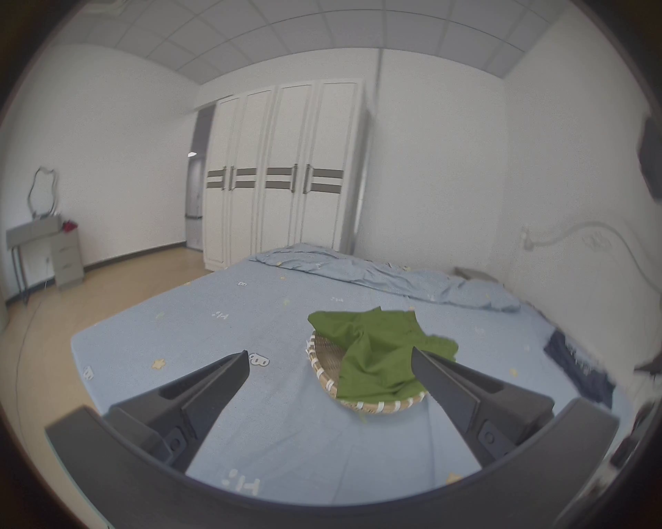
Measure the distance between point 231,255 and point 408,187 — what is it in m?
1.978

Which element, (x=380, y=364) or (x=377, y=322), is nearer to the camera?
(x=380, y=364)

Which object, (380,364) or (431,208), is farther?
(431,208)

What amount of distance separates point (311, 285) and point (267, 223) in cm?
100.2

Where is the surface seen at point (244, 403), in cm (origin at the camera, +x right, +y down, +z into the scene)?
(-15.8, 25.5, 25.7)

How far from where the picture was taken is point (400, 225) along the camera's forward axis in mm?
1758

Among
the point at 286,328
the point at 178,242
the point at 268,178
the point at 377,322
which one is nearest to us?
the point at 377,322

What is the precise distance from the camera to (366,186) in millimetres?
1745

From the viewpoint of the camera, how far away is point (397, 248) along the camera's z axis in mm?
1825

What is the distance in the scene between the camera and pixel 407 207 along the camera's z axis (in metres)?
1.701

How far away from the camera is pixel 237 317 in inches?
19.80

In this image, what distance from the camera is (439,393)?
65 mm

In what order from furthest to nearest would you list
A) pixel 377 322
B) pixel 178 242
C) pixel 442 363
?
pixel 178 242 → pixel 377 322 → pixel 442 363

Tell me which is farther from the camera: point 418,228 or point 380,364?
point 418,228

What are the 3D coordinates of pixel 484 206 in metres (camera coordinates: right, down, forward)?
(1.631, -0.623, 1.472)

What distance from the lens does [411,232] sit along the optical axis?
1744 millimetres

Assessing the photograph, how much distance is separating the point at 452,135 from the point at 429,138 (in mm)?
272

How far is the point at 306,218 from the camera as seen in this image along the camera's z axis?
1.461 meters

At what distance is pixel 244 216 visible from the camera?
5.251 ft

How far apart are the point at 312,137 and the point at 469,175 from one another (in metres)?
1.603

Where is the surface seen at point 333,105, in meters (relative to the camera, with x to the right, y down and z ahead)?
(0.019, -1.295, 1.150)

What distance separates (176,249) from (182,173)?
1.347 meters

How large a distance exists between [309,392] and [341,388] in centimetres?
11.9
